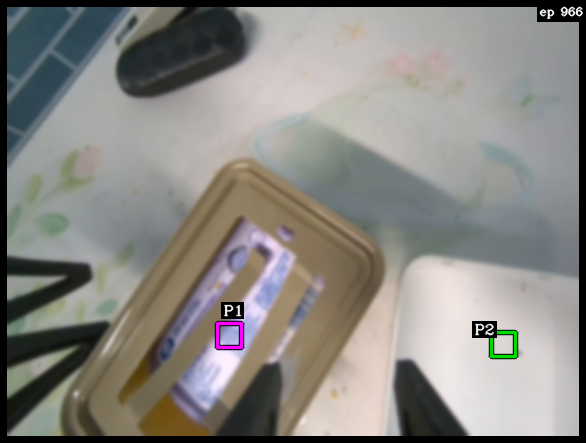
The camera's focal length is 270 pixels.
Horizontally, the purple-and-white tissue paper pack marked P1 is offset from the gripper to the left.
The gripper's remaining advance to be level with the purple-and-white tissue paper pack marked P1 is 61 mm.
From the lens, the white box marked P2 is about 215 mm away.
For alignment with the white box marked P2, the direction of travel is right.
